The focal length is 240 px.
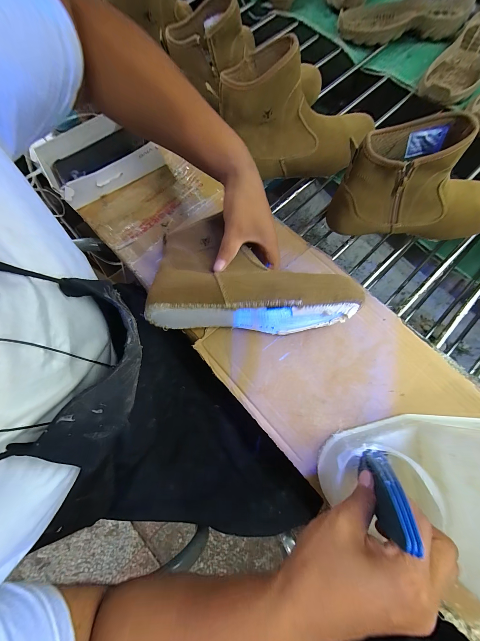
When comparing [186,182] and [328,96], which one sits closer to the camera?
[186,182]

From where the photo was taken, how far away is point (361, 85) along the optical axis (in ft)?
1.88

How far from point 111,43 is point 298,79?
9.76 inches

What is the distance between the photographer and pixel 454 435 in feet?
0.72

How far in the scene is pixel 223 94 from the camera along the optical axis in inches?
13.78

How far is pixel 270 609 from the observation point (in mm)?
160

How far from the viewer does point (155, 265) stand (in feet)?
1.25

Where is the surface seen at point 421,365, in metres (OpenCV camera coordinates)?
(0.245, 0.062, 0.320)

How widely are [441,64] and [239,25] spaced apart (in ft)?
1.57

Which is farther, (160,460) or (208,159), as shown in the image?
(160,460)

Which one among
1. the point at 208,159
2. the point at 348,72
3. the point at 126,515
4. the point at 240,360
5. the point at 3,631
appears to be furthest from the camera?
the point at 348,72

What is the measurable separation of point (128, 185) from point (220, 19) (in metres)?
0.28

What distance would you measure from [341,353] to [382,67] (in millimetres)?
688

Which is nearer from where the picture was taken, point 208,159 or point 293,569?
point 293,569

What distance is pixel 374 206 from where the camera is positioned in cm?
35.6

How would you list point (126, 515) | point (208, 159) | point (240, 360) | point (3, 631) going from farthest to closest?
point (126, 515) > point (240, 360) > point (208, 159) > point (3, 631)

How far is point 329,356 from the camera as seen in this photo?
1.086ft

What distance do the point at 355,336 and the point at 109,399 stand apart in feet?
1.05

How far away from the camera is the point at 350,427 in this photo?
30.0 centimetres

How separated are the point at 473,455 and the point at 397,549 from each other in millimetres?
106

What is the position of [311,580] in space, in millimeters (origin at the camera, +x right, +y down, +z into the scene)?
(50, 181, 160)

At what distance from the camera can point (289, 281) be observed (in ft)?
0.84

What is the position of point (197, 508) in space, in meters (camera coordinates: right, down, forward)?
(-0.070, 0.309, 0.379)
